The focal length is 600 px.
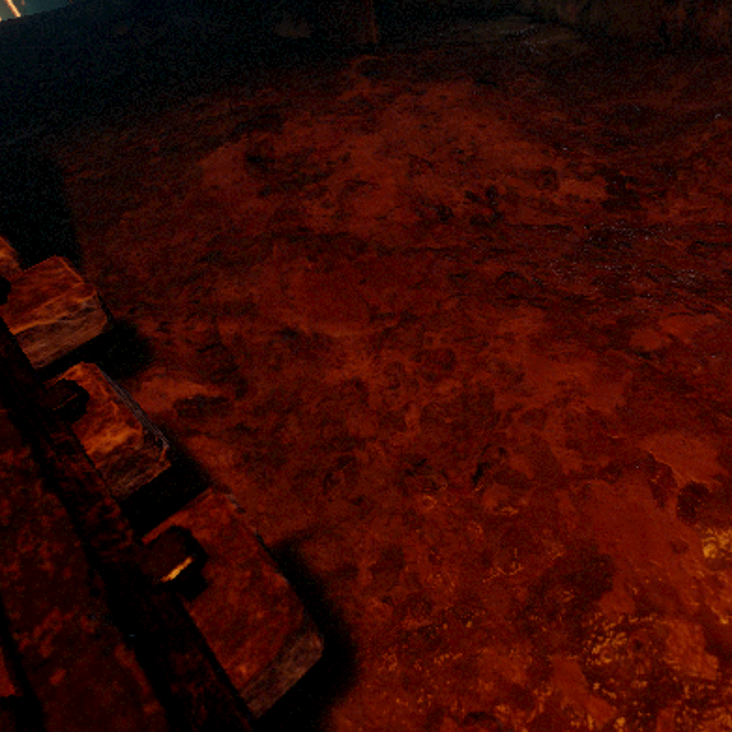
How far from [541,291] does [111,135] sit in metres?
1.98

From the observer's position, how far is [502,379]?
1173mm

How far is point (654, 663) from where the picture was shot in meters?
0.77

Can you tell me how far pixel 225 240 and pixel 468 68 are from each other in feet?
3.97

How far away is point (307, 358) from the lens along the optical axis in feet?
4.74

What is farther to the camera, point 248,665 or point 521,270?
point 521,270

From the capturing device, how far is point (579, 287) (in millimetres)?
1280

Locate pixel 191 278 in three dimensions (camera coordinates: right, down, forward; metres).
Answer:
(-0.47, -0.25, 1.73)

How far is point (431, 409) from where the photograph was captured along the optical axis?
1.20m

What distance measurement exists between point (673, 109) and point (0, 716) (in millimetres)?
2061

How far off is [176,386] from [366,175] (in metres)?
0.83

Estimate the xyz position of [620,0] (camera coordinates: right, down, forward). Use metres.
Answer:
(1.01, -1.46, 2.15)

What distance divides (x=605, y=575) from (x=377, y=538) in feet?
1.23

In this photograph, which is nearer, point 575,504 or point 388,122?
point 575,504

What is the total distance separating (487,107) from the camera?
1980mm

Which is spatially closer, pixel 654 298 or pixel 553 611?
pixel 553 611

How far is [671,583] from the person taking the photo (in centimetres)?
80

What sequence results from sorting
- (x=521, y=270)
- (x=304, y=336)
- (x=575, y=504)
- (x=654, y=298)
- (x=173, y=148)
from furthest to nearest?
(x=173, y=148) → (x=304, y=336) → (x=521, y=270) → (x=654, y=298) → (x=575, y=504)

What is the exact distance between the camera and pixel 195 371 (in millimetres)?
1466

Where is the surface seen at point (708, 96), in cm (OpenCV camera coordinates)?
(107, -85, 168)

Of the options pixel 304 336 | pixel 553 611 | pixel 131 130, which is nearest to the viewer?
pixel 553 611

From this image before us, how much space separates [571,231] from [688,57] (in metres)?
0.96

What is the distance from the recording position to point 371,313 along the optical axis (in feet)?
4.82
